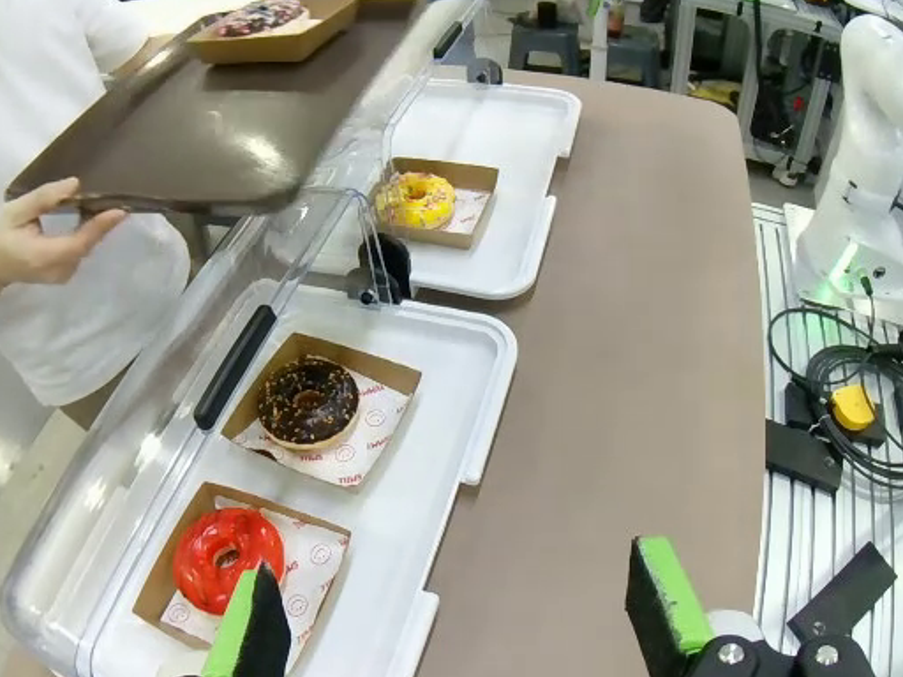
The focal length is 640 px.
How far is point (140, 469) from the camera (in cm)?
36.2
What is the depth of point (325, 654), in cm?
45.2
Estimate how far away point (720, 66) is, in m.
2.20
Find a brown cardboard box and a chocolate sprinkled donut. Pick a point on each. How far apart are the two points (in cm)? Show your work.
Brown cardboard box: pixel (157, 591), depth ~ 47.7 cm
Chocolate sprinkled donut: pixel (311, 397), depth ~ 57.2 cm
Offset across the image ~ 19.6 cm
Depth offset = 57.2 - 47.7 = 9.5 cm
Straight-line distance = sqrt(offset across the image**2 + depth offset**2) = sqrt(19.6**2 + 9.5**2) = 21.8 cm
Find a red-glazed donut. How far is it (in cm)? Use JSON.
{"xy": [231, 540], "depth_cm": 48.6}
